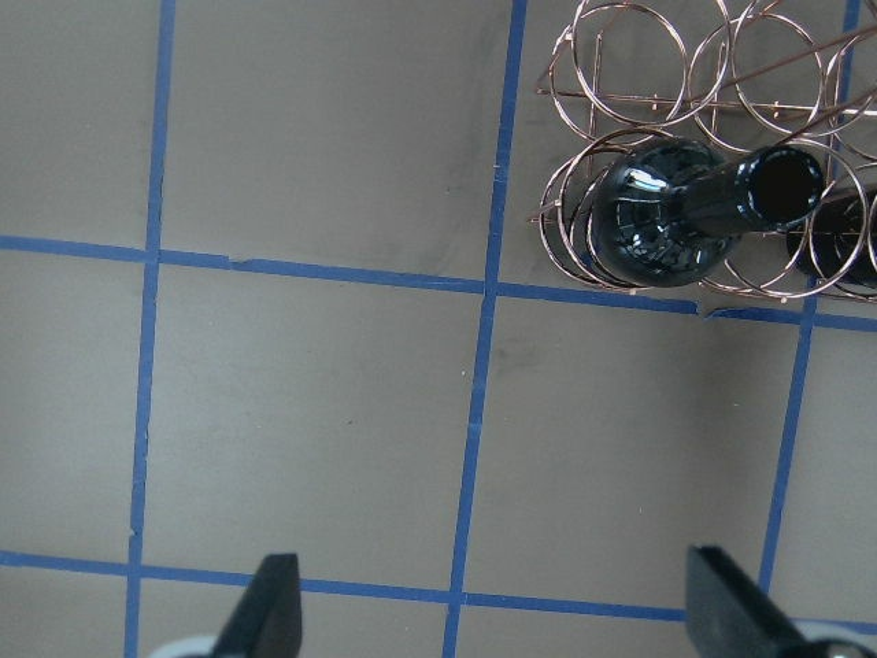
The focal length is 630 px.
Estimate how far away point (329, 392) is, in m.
0.468
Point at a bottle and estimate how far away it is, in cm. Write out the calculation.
Pixel: (674, 206)
Endpoints: (707, 147), (707, 274)
Size in the image = 274 − 147 = 127 px
Actual size ≈ 5.9 cm
Depth = focal length × actual size ÷ size in the image = 630 × 5.9 ÷ 127 = 29.3 cm
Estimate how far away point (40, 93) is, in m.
0.441
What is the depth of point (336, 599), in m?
0.486
